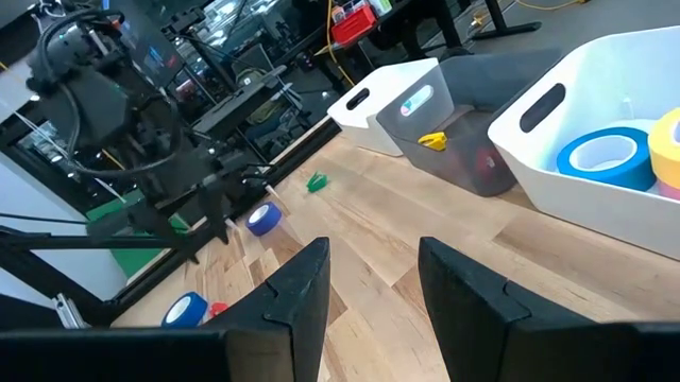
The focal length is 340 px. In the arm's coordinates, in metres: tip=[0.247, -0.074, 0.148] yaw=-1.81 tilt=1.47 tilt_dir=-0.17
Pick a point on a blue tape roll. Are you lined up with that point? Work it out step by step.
Blue tape roll: pixel (606, 158)
Spot straight below the gripper: below the picture
Offset right in the picture: about 0.139 m
Offset up in the picture: about 0.156 m
Picture right, in the arm's axes = (cos(yaw), sin(yaw)) = (cos(-1.81), sin(-1.81)) = (-0.237, -0.972)
Picture up, in the arm's axes = (-sin(yaw), cos(yaw)) = (0.972, -0.237)
Move = offset right * picture right + offset up * picture up = 0.139 * (-0.237, -0.972) + 0.156 * (0.972, -0.237) = (0.119, -0.172) m
New position = tip + move = (0.247, -0.074) + (0.119, -0.172) = (0.366, -0.246) m
Distance to move = sqrt(0.119^2 + (-0.172)^2) = 0.209 m
Lined up (within 0.02 m)? 0.209 >= 0.02, so no
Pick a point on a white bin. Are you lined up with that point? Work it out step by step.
White bin: pixel (617, 74)
Spot straight below the gripper: below the picture
Offset right in the picture: about 0.189 m
Offset up in the picture: about 0.207 m
Picture right, in the arm's axes = (cos(yaw), sin(yaw)) = (cos(-1.81), sin(-1.81)) = (-0.237, -0.972)
Picture up, in the arm's axes = (-sin(yaw), cos(yaw)) = (0.972, -0.237)
Move = offset right * picture right + offset up * picture up = 0.189 * (-0.237, -0.972) + 0.207 * (0.972, -0.237) = (0.156, -0.233) m
New position = tip + move = (0.247, -0.074) + (0.156, -0.233) = (0.403, -0.307) m
Distance to move = sqrt(0.156^2 + (-0.233)^2) = 0.280 m
Lined up (within 0.02 m)? 0.280 >= 0.02, so no
